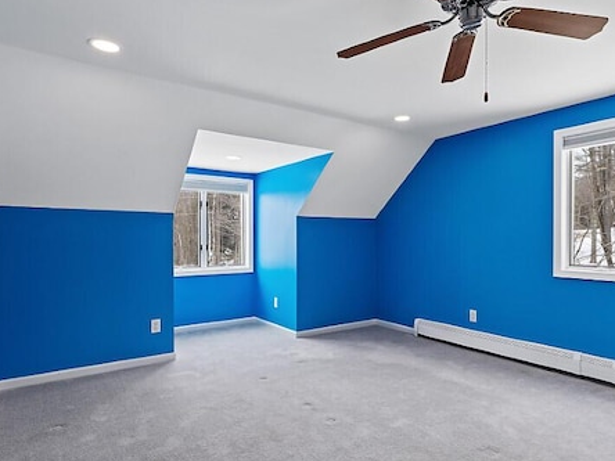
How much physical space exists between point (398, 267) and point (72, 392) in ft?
11.7

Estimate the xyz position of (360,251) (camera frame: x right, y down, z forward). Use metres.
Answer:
(0.71, 0.28, 5.64)

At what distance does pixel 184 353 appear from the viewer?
4466 millimetres

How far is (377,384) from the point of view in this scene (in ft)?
11.3

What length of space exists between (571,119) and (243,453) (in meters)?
3.60

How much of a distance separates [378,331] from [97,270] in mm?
3141

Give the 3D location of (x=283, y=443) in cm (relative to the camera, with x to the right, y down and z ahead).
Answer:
(-13, 122, 248)

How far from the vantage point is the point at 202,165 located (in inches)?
219

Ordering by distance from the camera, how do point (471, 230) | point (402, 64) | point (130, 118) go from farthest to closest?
1. point (471, 230)
2. point (130, 118)
3. point (402, 64)

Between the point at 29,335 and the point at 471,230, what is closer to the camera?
the point at 29,335

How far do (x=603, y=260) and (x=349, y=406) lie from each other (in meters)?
2.46

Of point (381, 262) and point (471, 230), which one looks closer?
point (471, 230)

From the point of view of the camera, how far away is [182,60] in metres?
2.87

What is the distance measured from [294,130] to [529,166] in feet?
7.26

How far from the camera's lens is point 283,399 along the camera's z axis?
3.17 m

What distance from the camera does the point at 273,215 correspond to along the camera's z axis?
5644mm

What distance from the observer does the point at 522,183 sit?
3944 mm

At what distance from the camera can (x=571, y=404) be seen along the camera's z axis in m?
2.86

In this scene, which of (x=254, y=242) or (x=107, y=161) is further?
(x=254, y=242)

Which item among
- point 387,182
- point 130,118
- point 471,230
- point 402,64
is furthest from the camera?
point 387,182

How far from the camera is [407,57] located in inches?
108

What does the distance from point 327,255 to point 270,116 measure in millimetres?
2047

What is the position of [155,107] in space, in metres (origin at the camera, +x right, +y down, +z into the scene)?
(-1.13, -0.93, 3.45)
